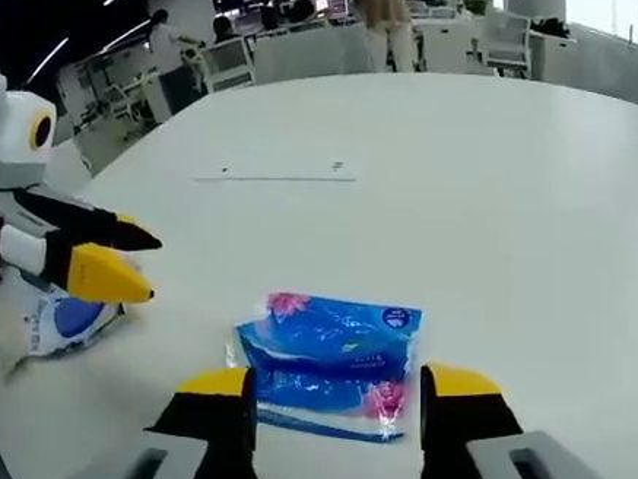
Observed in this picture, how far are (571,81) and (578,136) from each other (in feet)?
9.027

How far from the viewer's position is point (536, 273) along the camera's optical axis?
0.238m

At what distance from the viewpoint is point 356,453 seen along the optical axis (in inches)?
6.69

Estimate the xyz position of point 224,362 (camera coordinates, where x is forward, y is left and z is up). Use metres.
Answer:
(0.240, 0.082, -0.106)

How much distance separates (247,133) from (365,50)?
60.6 cm

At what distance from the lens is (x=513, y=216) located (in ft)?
0.977

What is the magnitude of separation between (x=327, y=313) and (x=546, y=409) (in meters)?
0.193

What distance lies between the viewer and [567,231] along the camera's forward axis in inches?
10.32

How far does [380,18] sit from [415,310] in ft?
8.450

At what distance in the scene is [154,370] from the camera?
24.2 centimetres

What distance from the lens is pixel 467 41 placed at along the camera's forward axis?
223.4 cm

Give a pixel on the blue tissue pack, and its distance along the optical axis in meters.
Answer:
(330, 364), 0.201 meters

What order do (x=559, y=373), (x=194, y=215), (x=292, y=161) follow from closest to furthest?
(x=559, y=373) < (x=194, y=215) < (x=292, y=161)

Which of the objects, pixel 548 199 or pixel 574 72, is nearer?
pixel 548 199

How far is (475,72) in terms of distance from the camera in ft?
7.942

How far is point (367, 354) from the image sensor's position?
194 millimetres

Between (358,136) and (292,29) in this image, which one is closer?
(358,136)

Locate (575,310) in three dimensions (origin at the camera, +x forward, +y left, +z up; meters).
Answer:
(0.197, -0.227, -0.066)
